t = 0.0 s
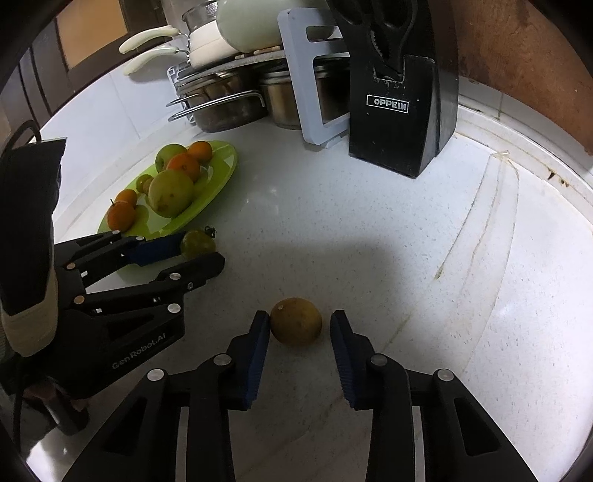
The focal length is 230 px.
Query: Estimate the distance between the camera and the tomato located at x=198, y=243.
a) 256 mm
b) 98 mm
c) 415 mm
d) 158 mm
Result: d) 158 mm
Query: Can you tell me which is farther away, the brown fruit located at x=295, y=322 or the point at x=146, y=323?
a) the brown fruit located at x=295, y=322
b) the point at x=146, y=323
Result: a) the brown fruit located at x=295, y=322
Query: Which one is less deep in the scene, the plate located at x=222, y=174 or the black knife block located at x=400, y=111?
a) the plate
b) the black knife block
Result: b) the black knife block
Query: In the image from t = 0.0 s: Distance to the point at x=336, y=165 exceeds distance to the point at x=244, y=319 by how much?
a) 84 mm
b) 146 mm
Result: a) 84 mm
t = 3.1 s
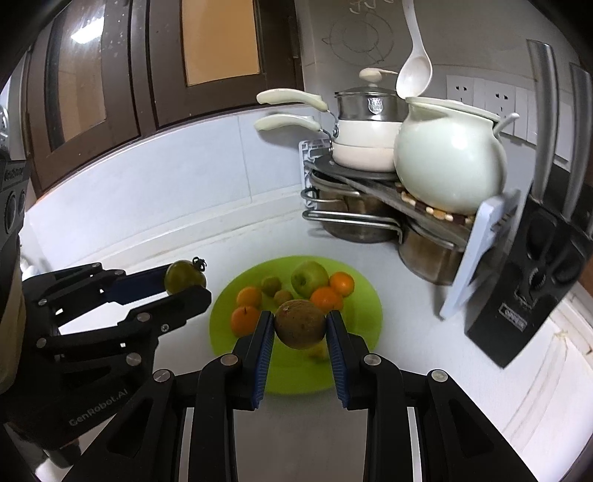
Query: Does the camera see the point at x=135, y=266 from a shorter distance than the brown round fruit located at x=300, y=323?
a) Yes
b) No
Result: b) No
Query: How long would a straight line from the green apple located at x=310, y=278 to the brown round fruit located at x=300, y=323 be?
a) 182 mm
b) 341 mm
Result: a) 182 mm
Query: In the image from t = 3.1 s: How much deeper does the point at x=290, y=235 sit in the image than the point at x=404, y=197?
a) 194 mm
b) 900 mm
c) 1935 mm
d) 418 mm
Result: a) 194 mm
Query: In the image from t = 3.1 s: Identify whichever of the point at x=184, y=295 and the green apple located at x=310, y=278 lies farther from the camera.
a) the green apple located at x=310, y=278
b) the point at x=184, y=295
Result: a) the green apple located at x=310, y=278
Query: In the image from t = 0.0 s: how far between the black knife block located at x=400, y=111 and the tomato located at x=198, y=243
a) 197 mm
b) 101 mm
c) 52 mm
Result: a) 197 mm
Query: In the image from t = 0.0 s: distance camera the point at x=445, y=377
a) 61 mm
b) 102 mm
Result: a) 61 mm
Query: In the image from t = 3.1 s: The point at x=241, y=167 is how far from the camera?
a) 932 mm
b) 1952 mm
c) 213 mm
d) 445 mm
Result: d) 445 mm
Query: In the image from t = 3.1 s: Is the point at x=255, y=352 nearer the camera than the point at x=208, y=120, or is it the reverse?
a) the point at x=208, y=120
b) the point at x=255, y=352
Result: b) the point at x=255, y=352
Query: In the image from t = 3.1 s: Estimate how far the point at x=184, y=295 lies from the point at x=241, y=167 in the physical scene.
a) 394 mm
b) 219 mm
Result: a) 394 mm
